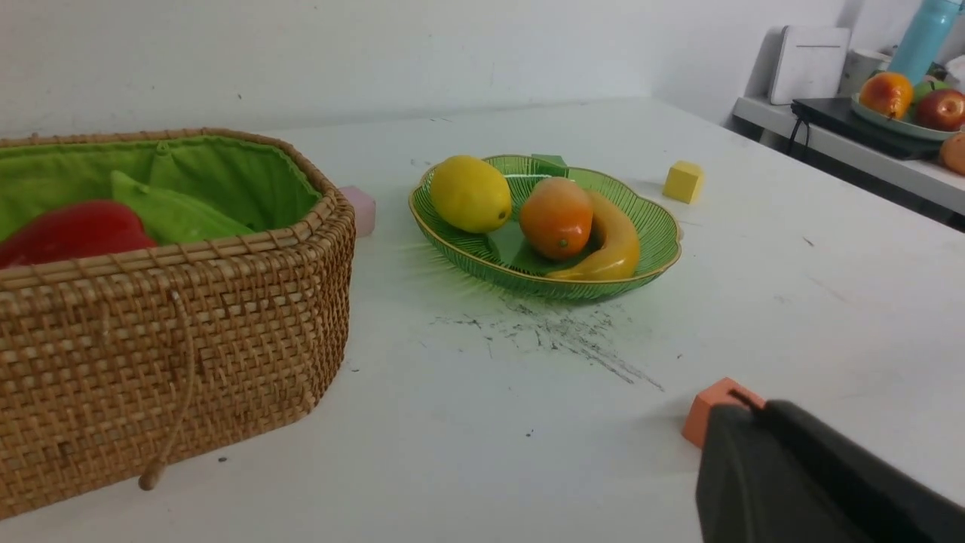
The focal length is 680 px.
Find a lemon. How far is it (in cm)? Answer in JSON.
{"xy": [470, 197], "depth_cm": 59.6}
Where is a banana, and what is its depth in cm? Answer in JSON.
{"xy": [611, 261], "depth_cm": 56.1}
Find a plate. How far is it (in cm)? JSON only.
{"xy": [896, 125], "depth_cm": 119.3}
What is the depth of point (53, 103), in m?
0.668
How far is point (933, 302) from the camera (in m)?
0.665
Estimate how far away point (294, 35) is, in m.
0.765
